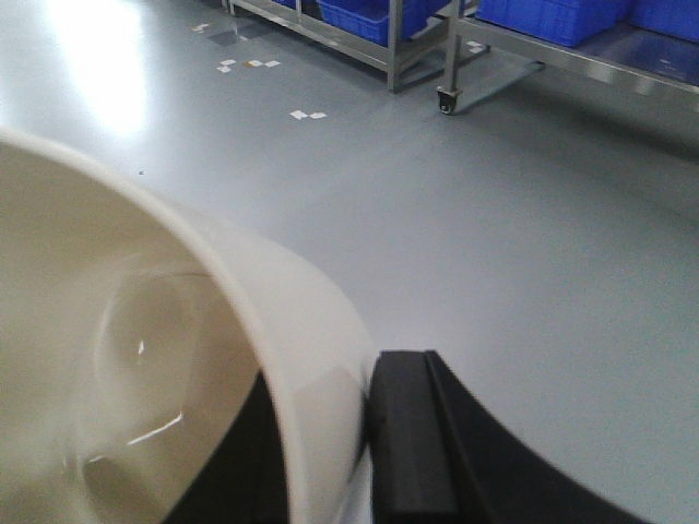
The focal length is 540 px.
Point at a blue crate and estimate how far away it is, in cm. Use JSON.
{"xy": [564, 22], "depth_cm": 171.5}
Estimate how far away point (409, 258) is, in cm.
154.1
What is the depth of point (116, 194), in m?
0.148
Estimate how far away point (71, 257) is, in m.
0.171
